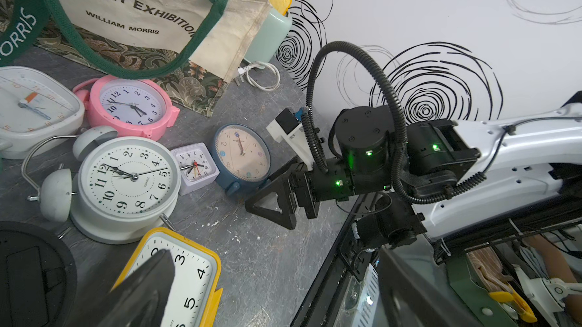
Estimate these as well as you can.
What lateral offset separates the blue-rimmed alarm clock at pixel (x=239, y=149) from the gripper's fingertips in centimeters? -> Compared with the fingertips, the blue-rimmed alarm clock at pixel (x=239, y=149) sits off to the side by 6.7 centimetres to the left.
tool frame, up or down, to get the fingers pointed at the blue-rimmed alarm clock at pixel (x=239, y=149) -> To aim directly at the blue-rimmed alarm clock at pixel (x=239, y=149), the end effector must shift, in its own frame, down.
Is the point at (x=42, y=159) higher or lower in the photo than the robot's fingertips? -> The point at (x=42, y=159) is higher in the photo.
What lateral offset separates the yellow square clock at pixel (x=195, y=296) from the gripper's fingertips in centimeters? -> Compared with the fingertips, the yellow square clock at pixel (x=195, y=296) sits off to the side by 9.0 centimetres to the left.
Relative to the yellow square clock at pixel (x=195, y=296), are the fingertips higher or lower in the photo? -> The fingertips are higher in the photo.
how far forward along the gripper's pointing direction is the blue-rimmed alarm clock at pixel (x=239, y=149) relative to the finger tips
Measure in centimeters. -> Measured along the approach axis, the fingertips are short of the blue-rimmed alarm clock at pixel (x=239, y=149) by 29.0 centimetres.
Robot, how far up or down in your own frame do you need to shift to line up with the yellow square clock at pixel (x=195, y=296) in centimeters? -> Looking through the wrist camera, the vertical separation between the gripper's forward line and the yellow square clock at pixel (x=195, y=296) is 17.7 centimetres down.
